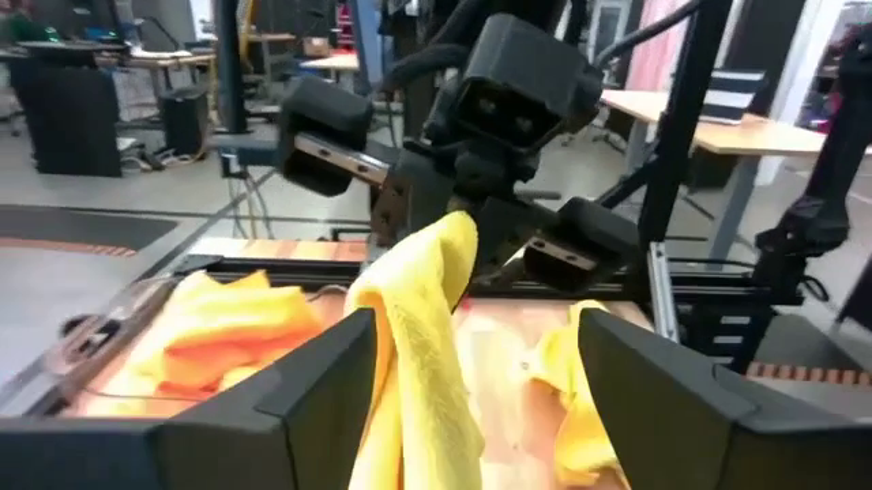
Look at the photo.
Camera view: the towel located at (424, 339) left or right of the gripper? left
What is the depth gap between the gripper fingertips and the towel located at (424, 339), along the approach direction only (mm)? 9 mm
